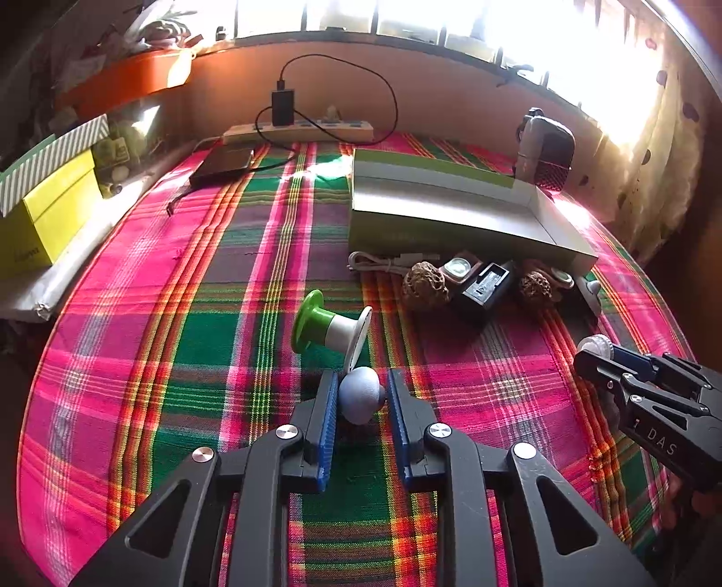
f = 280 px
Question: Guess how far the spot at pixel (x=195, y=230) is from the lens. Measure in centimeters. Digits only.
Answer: 20.8

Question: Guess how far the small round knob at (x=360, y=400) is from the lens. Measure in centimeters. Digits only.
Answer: 10.8

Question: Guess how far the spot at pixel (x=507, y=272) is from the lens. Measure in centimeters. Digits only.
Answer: 17.1

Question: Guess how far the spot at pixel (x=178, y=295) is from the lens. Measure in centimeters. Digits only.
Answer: 16.1

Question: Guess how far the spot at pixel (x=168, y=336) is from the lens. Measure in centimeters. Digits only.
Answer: 14.0

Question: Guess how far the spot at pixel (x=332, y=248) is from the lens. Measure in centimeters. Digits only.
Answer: 20.4

